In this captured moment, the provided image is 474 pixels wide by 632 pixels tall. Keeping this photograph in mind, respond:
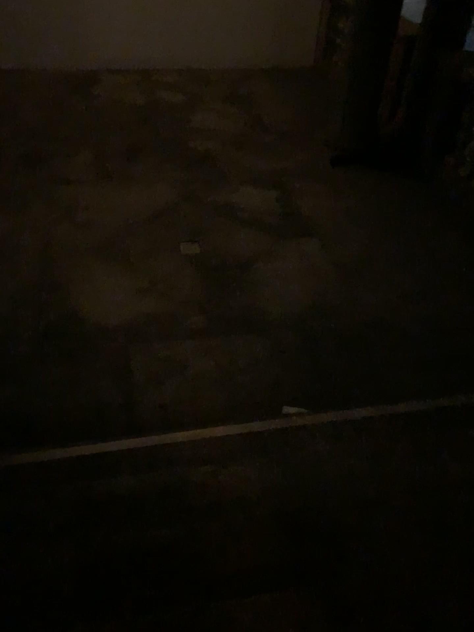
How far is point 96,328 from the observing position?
10.2 feet

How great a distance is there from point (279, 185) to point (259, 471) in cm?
313

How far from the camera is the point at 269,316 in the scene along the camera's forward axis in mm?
3289

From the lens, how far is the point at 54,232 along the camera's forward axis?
388cm

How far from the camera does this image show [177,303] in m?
3.33

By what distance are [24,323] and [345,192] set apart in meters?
2.92

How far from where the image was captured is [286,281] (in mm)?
3574

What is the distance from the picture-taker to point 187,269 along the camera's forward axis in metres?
3.62

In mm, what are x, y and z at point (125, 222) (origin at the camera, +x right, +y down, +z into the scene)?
(-854, -676, 4047)

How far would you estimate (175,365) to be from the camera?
9.57ft

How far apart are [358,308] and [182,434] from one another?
5.04 feet

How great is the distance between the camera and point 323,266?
3.74 metres

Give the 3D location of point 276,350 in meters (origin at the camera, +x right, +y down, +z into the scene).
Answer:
(0.24, 0.24, 3.05)

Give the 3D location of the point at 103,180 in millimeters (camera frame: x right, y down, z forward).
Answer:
(-1157, -1128, 4559)

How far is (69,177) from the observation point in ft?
14.9
